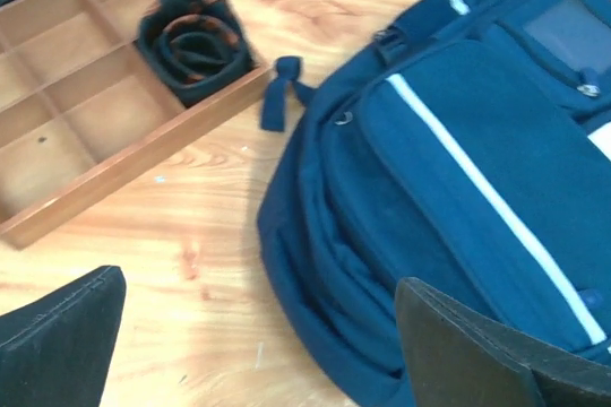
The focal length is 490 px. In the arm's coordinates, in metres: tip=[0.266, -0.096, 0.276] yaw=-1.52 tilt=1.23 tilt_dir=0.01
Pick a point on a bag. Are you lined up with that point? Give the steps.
Bag: pixel (506, 165)
Going straight down, the gripper lands at: (218, 357)
Gap right in the picture ≈ 0.191 m
Gap up in the picture ≈ 0.126 m
Picture right, in the arm's axes = (cos(yaw), sin(yaw)) = (cos(-1.52), sin(-1.52)) = (0.051, -0.999)
Picture up, in the arm's axes = (-sin(yaw), cos(yaw)) = (0.999, 0.051)
Move = gap right × picture right + gap up × picture up = 0.191 × (0.051, -0.999) + 0.126 × (0.999, 0.051) = (0.136, -0.184) m
New position = tip + move = (0.266, -0.096) + (0.136, -0.184) = (0.402, -0.280) m
Length of the move = √(0.136² + (-0.184)²) = 0.229 m
Lined up (within 0.02 m)? 0.229 ≥ 0.02, so no
